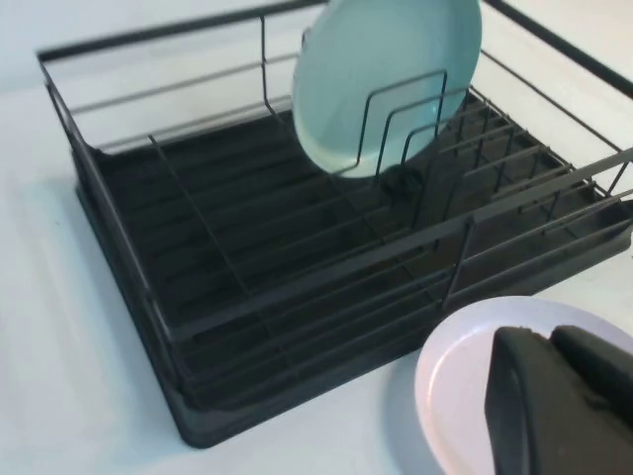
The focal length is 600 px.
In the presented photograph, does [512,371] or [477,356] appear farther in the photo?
[477,356]

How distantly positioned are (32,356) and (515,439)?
0.430 m

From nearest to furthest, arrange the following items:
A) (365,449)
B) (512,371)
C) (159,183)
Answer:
(512,371) < (365,449) < (159,183)

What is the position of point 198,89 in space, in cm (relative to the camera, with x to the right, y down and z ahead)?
(-12.5, -17.4, 67.1)

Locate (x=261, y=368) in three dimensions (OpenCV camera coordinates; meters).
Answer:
(-0.033, 0.084, 0.410)

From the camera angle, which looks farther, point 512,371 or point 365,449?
point 365,449

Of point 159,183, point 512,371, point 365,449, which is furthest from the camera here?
point 159,183

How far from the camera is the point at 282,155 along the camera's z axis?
1.892ft

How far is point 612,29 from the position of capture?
0.744 m

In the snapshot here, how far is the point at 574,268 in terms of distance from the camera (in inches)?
18.86

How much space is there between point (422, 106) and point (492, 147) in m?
0.119

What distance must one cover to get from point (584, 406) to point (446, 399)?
1.080ft

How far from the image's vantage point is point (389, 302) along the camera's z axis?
453 millimetres

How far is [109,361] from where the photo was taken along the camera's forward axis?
1.461 ft

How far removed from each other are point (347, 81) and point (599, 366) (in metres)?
0.391

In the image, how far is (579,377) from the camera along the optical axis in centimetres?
9.8

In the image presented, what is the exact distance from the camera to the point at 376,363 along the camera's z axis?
1.401 ft

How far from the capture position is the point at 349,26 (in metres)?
0.432

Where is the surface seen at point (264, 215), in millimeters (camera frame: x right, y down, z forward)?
(-40, -26, 519)

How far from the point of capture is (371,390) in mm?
422

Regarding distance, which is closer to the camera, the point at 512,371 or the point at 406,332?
the point at 512,371

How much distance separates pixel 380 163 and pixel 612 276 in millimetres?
206

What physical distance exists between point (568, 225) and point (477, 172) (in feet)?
0.313
